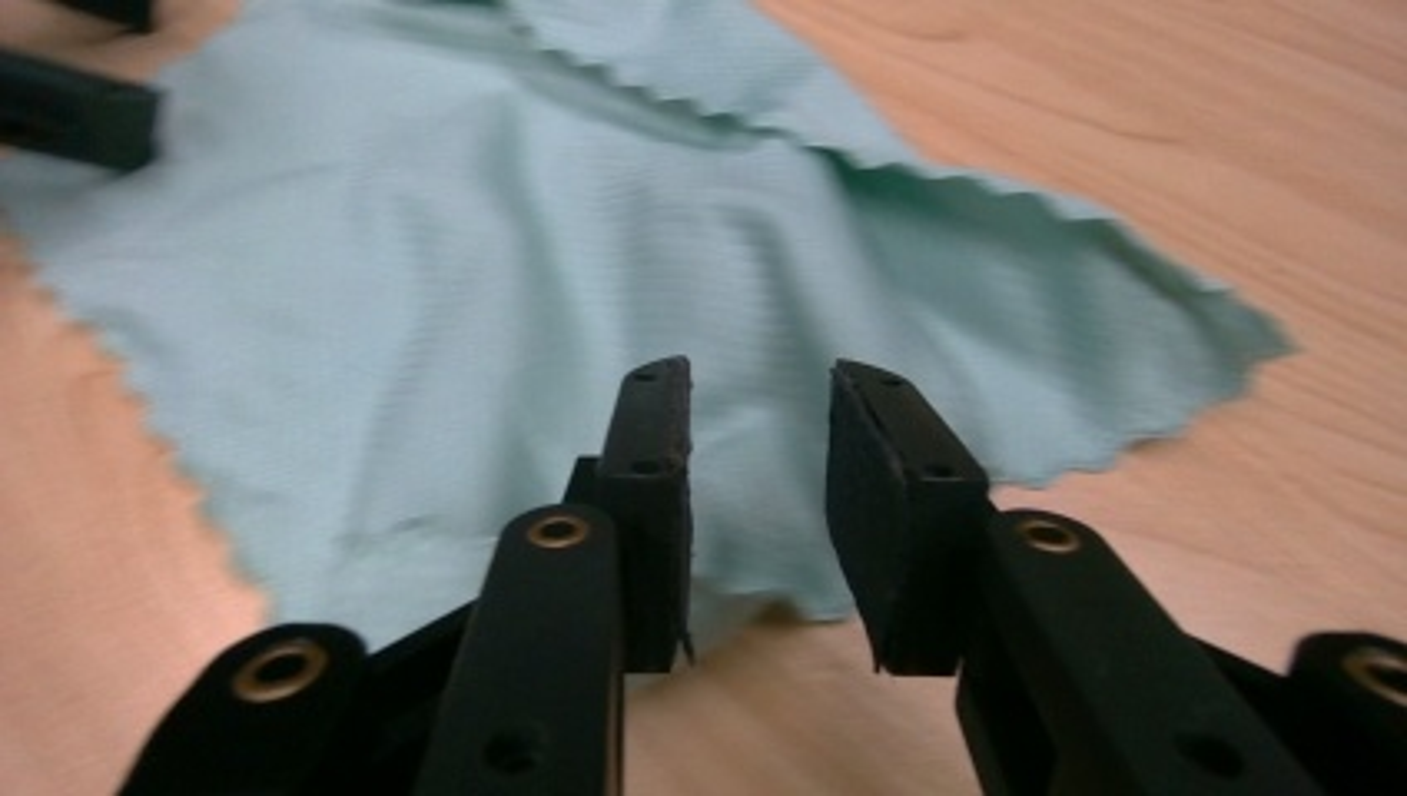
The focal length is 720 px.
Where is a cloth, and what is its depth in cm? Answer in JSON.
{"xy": [429, 280], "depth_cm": 17.0}
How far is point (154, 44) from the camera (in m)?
0.21
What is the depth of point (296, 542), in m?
0.14
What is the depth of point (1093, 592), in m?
0.06
